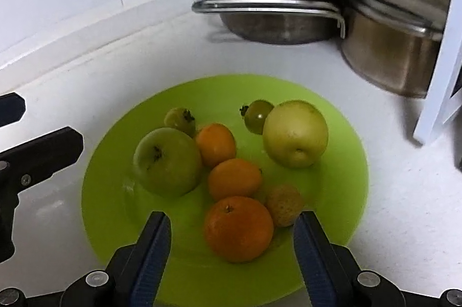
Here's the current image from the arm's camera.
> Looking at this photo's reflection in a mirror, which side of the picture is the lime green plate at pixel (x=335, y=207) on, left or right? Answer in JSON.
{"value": "left"}
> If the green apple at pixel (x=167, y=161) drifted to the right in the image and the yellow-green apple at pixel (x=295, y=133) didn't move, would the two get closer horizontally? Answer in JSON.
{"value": "yes"}
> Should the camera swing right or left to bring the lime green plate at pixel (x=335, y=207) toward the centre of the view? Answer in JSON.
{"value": "right"}
